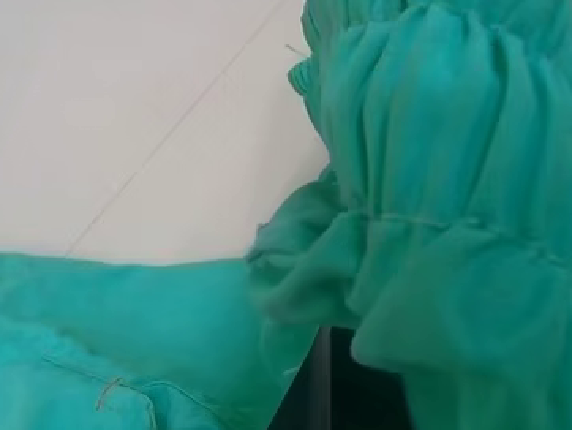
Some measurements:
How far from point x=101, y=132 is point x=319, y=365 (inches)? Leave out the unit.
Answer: 10.8
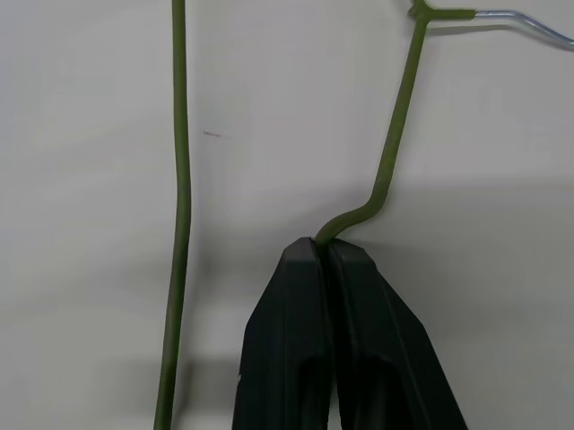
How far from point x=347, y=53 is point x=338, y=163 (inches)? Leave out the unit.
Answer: 1.5
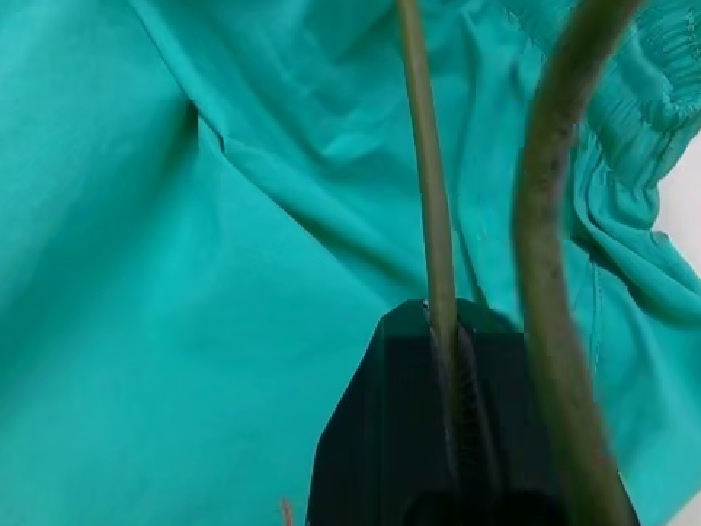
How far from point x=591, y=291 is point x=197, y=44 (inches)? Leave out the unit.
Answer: 4.8
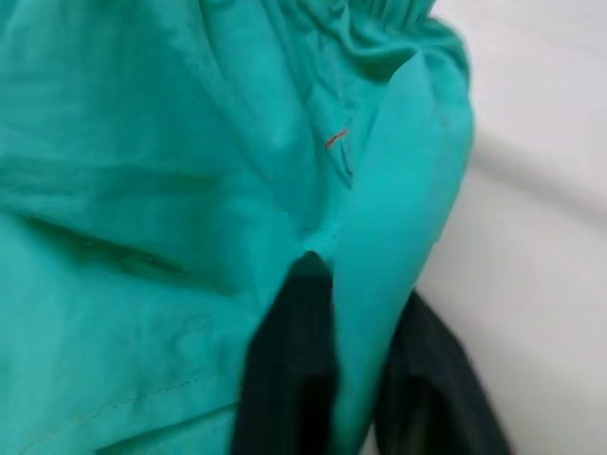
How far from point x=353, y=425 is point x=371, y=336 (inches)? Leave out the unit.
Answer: 0.6
